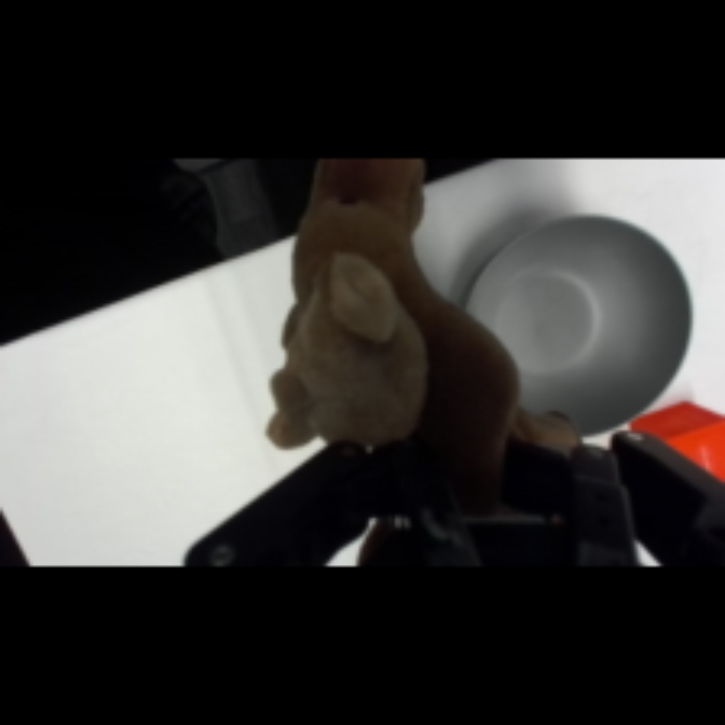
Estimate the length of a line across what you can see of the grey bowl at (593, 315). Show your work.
Actual size ≈ 16.6 cm
Opposite edges: (541, 231), (643, 410)
Size in the image = sqrt((643 - 541)^2 + (410 - 231)^2) = 206 px
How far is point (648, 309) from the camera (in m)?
0.318
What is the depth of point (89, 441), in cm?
41.8
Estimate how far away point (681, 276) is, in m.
0.292
